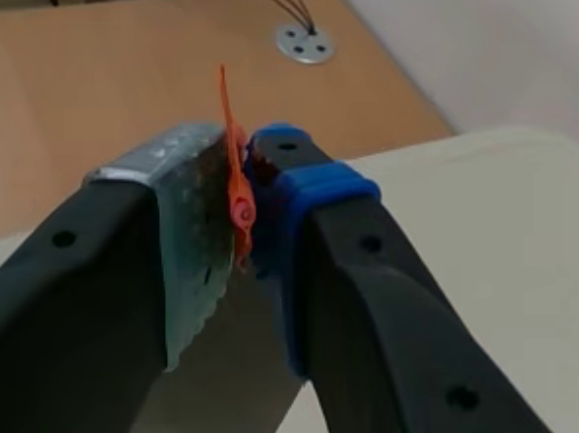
Prompt: is the point at 77,79 further away than 40 centimetres from cam
Response: yep

Prompt: is the orange handle at 235,170 further away than 7 centimetres from cam
Response: yep

Prompt: is the point at 479,382 further away than 3.4 centimetres from cam
Response: yep

